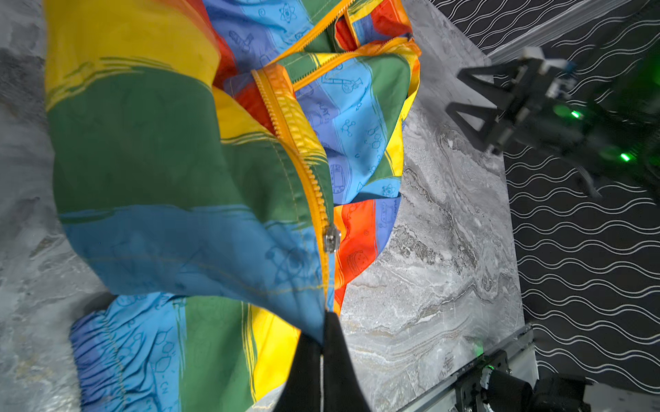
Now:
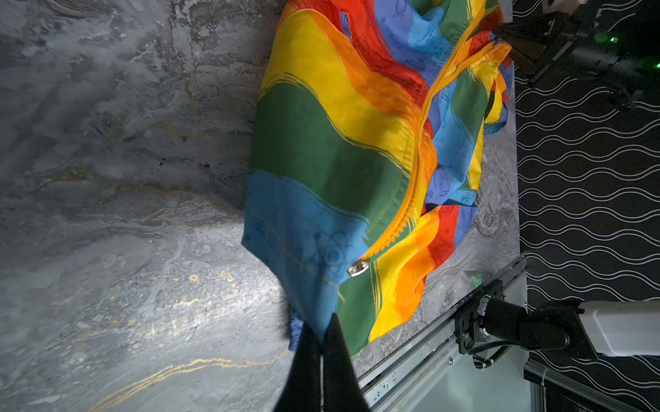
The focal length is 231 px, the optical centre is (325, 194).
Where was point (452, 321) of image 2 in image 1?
[452, 392]
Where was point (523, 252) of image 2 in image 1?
[528, 323]
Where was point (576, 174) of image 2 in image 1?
[570, 244]
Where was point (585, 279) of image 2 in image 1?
[596, 358]
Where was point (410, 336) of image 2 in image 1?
[408, 402]
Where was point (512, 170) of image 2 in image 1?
[508, 236]
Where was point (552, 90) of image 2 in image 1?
[538, 165]
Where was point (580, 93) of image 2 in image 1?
[563, 171]
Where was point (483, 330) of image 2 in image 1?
[487, 406]
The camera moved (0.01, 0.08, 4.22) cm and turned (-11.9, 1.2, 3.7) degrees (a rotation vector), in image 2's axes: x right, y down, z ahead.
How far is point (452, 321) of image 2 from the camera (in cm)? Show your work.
In image 1: (452, 392)
Lens distortion: small, but non-square pixels can throw off triangulation
Estimated depth ≈ 39.7 cm
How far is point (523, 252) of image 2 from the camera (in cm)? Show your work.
In image 1: (528, 323)
Lens distortion: small, but non-square pixels can throw off triangulation
Estimated depth ≈ 62.3 cm
